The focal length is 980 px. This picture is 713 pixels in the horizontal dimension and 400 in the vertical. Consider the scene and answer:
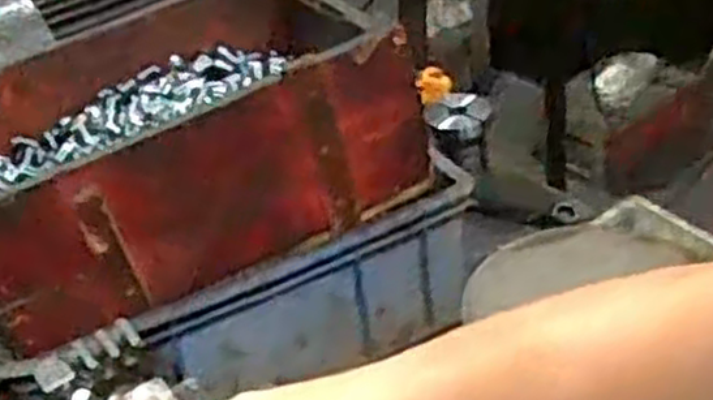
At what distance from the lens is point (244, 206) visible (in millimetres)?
754

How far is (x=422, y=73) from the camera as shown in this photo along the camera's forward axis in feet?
3.799

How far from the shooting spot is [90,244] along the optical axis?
2.294ft

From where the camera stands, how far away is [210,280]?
29.95 inches

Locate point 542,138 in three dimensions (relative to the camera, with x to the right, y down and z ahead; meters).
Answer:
(0.440, -0.145, 2.310)

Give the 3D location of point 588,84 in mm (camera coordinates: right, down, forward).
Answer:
(555, -277, 2335)

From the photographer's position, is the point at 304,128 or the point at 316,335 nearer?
the point at 304,128

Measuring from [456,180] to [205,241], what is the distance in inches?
8.74

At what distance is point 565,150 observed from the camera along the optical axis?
2344mm

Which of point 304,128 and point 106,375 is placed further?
point 304,128

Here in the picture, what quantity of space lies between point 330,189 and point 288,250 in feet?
0.193

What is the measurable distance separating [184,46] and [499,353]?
625mm

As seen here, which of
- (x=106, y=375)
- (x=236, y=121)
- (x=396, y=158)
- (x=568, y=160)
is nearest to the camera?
(x=106, y=375)

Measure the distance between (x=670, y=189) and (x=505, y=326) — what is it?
2.308 m

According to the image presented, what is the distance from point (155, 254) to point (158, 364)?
10.3 cm

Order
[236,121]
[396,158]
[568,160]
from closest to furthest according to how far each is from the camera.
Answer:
[236,121] < [396,158] < [568,160]

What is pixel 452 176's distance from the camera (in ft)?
2.775

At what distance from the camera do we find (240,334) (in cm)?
79.5

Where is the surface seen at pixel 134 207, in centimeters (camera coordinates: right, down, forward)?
(-15.8, 0.5, 70.5)

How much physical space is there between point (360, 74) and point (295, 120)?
2.35 inches

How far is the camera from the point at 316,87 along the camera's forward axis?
2.385 ft

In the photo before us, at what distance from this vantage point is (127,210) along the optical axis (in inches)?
27.67

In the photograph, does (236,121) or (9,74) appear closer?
(236,121)
